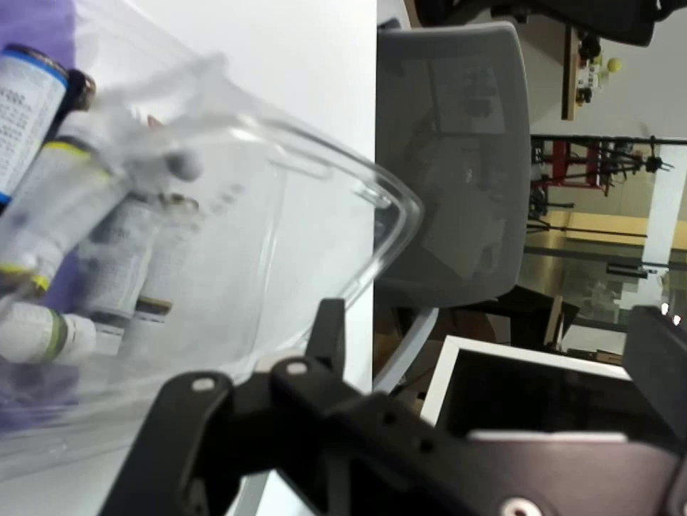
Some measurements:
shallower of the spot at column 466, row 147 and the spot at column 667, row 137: spot at column 466, row 147
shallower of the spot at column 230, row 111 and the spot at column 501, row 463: spot at column 501, row 463
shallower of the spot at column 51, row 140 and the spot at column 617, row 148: spot at column 51, row 140
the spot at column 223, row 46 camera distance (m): 0.334
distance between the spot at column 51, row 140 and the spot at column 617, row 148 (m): 3.567
